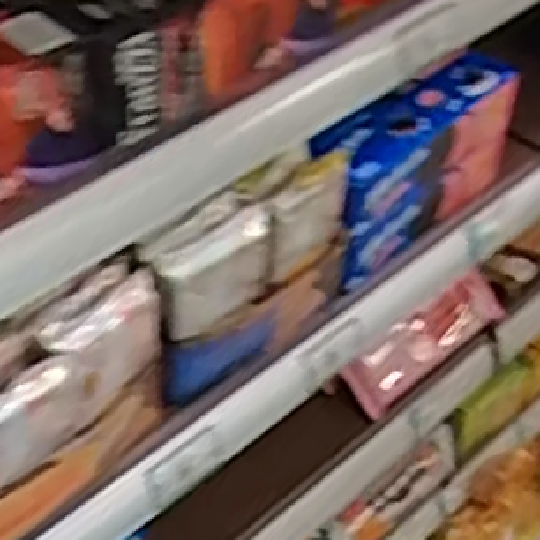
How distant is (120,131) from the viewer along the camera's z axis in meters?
0.653

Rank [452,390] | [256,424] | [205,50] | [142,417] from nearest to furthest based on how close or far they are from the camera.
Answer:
[205,50], [142,417], [256,424], [452,390]

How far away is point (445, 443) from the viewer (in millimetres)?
1320

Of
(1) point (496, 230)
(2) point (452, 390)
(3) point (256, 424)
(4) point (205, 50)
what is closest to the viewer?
(4) point (205, 50)

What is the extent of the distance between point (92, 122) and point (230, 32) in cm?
10.4

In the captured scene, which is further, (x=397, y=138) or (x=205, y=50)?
(x=397, y=138)

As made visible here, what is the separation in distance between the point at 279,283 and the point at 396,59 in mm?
172

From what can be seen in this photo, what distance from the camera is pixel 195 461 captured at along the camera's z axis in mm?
781

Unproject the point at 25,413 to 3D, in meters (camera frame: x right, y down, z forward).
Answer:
(-0.138, 0.081, 0.642)

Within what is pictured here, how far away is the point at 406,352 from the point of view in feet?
3.634

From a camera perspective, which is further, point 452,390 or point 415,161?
point 452,390

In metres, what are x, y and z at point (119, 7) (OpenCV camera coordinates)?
(-0.080, -0.139, 0.628)

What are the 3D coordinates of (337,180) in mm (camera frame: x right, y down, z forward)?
(47, -61, 807)

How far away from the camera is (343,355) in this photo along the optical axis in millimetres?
877

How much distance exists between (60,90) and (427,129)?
0.347 meters

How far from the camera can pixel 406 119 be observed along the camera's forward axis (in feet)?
2.879

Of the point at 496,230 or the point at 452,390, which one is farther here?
the point at 452,390

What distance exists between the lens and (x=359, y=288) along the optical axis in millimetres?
889

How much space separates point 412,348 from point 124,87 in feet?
1.801

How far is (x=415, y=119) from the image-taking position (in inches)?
34.47

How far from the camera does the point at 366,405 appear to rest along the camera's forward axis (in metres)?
1.082

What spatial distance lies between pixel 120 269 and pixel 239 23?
162 millimetres

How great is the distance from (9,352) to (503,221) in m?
0.460
